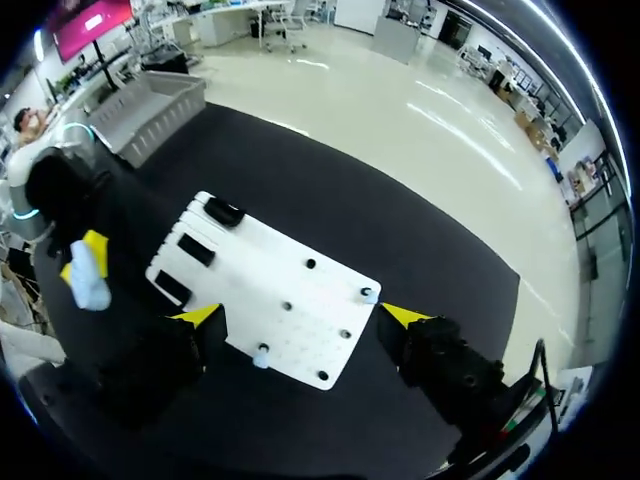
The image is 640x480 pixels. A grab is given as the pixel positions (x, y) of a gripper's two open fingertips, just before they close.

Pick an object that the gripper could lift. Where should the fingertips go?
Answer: [[247, 353], [278, 354]]

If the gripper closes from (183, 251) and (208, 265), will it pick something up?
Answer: No

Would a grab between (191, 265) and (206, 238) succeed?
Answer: Yes

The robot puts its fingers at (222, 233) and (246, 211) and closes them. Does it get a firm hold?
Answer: Yes

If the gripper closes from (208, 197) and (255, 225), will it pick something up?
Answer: Yes

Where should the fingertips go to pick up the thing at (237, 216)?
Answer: [[215, 230], [236, 203]]

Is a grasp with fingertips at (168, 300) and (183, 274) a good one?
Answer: Yes

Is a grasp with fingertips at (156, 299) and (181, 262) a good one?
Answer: Yes

